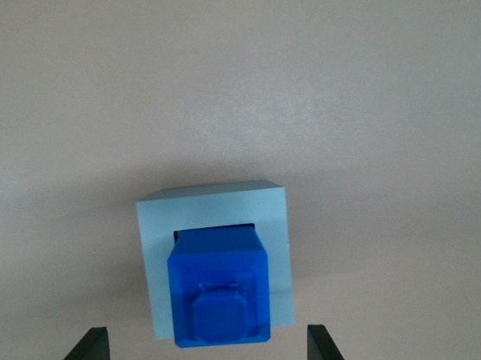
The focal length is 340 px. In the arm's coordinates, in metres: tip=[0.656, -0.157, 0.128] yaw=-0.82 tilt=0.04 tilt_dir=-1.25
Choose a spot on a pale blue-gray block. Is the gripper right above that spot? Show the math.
Pale blue-gray block: at (256, 203)
Where the gripper would land: (211, 323)
Gap right in the image ≈ 0.028 m
Gap up in the image ≈ 0.048 m
Image right, in the arm's axes = (cos(yaw), sin(yaw)) = (cos(-0.82), sin(-0.82)) = (0.682, -0.731)
Image up, in the arm's axes = (-sin(yaw), cos(yaw)) = (0.731, 0.682)
Move = gap right · image right + gap up · image up = 0.028 · (0.682, -0.731) + 0.048 · (0.731, 0.682) = (0.054, 0.012) m
Target = tip + move = (0.656, -0.157) + (0.054, 0.012) = (0.710, -0.145) m
Distance to move = √(0.054² + 0.012²) = 0.055 m
Lined up (within 0.02 m)? 0.055 ≥ 0.02, so no
